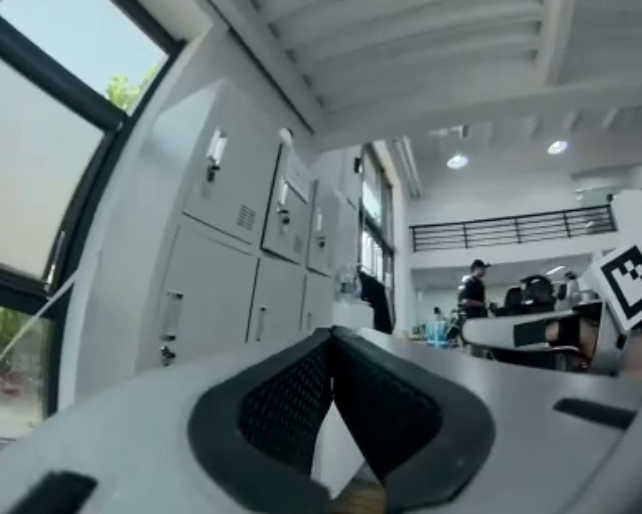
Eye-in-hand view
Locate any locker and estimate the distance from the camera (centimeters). (232, 260), 68.9 cm
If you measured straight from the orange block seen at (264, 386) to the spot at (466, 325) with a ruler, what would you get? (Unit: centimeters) not in the image
